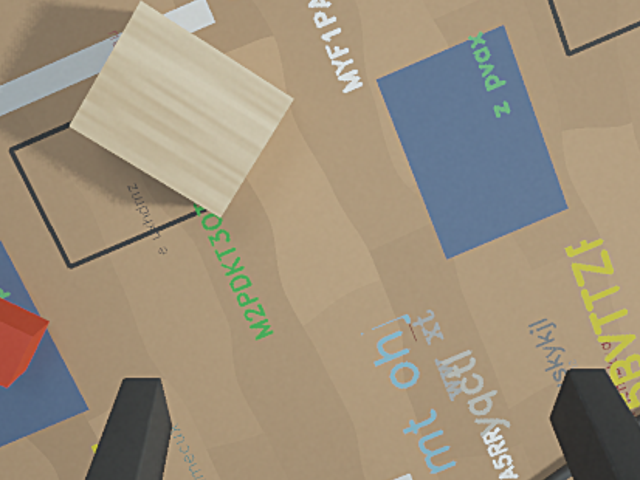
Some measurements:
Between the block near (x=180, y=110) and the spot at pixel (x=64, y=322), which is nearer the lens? The block near (x=180, y=110).
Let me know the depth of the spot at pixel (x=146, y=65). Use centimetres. About 20.6 centimetres.
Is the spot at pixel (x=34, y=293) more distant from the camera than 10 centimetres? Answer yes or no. Yes.
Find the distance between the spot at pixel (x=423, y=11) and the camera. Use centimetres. About 23.4 centimetres.
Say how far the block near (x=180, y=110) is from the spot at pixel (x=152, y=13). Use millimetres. About 34 millimetres.
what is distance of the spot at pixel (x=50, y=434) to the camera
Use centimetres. About 25.7 centimetres.
